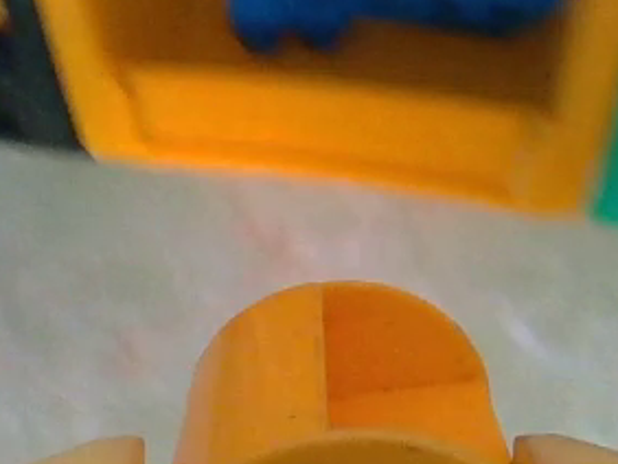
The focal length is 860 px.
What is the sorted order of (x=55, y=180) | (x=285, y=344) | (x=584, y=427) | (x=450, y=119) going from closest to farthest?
(x=285, y=344) < (x=450, y=119) < (x=584, y=427) < (x=55, y=180)

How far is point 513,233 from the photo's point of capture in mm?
227

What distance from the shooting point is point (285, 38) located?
22.3 centimetres

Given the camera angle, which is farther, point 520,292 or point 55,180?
point 55,180

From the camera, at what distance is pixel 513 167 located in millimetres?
189

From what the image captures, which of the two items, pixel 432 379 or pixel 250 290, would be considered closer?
pixel 432 379

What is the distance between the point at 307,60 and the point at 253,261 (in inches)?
2.26

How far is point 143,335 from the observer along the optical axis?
0.796 feet

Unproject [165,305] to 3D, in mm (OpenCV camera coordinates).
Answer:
(-40, 20, 242)

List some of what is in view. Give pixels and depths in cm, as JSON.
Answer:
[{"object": "rounded yellow lego", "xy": [336, 373], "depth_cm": 9.2}]

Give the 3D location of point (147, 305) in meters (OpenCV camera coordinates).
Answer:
(-0.045, 0.020, 0.243)

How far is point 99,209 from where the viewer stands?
0.246 metres

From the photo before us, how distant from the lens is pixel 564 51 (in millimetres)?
176

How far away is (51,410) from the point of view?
0.809ft

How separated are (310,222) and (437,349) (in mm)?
140

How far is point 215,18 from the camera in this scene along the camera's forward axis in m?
0.234

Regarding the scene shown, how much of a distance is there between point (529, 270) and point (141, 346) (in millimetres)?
108

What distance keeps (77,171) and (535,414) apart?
14.3 cm
